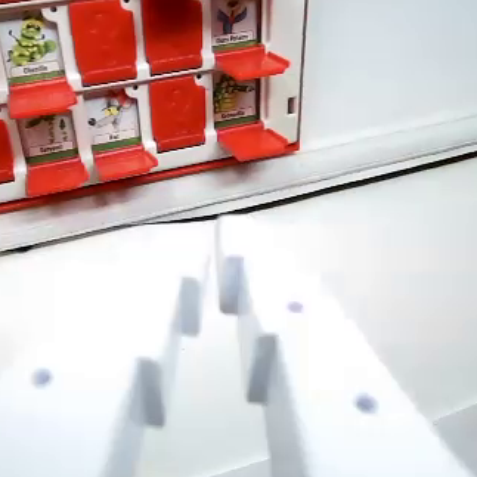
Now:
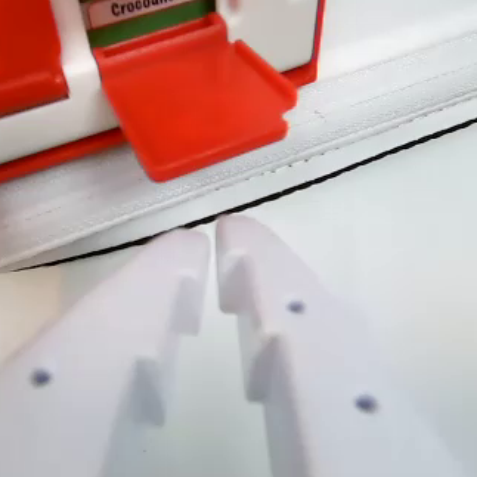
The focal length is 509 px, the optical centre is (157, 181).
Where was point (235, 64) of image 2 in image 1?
[266, 135]
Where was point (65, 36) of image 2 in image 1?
[207, 122]
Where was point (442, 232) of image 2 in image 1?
[364, 229]
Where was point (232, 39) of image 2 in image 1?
[265, 127]
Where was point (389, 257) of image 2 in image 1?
[337, 238]
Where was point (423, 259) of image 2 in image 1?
[354, 240]
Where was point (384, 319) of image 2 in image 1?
[335, 266]
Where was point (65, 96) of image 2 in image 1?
[203, 143]
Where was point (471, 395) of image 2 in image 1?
[381, 310]
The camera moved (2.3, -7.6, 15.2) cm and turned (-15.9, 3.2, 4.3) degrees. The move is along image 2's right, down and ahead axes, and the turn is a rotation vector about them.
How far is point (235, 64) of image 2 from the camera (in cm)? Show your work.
In image 1: (266, 135)
Lens distortion: small
Corrected for the turn = (266, 135) rotated by (15.9, -3.2, -4.3) degrees = (233, -21)
Shift in y = -21 - 64 = -85 px
Pixels from centre = -21 - 181 = -202 px
Depth = (focal length · move down - pixels from centre · move ahead) / shift = (509 · (-7.6) - (-202) · 15.2) / (-85) = (-3868.4 - (-3070.4)) / (-85) = -798 / (-85) = 9.4 cm
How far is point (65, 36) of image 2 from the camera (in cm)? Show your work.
In image 1: (207, 122)
Lens distortion: small
Corrected for the turn = (207, 122) rotated by (15.9, -3.2, -4.3) degrees = (170, -32)
Shift in x = 170 - 65 = 105 px
Pixels from centre = 170 - 157 = 13 px
Depth = (focal length · move right - pixels from centre · move ahead) / shift = (509 · 2.3 - 13 · 15.2) / 105 = (1170.7 - 197.6) / 105 = 973.1 / 105 = 9.3 cm
